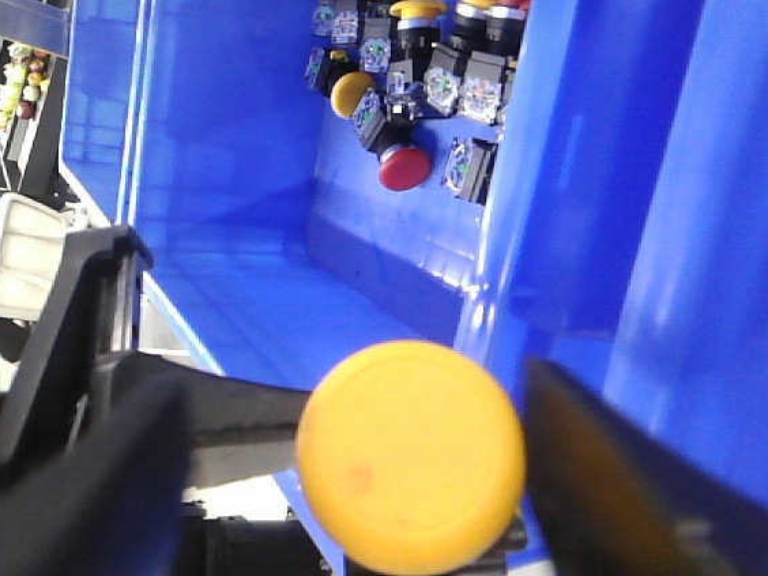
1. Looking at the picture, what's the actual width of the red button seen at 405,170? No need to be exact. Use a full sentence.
A gripper closing on the red button seen at 405,170 needs an opening of about 36 mm.
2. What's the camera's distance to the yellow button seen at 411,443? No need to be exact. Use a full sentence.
The z-distance from the camera to the yellow button seen at 411,443 is 95 mm.
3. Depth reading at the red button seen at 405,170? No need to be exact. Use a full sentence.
In this image, the depth of the red button seen at 405,170 is roughly 462 mm.
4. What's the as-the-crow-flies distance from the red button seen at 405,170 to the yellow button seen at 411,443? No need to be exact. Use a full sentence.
Between the red button seen at 405,170 and the yellow button seen at 411,443, the distance is 376 mm.
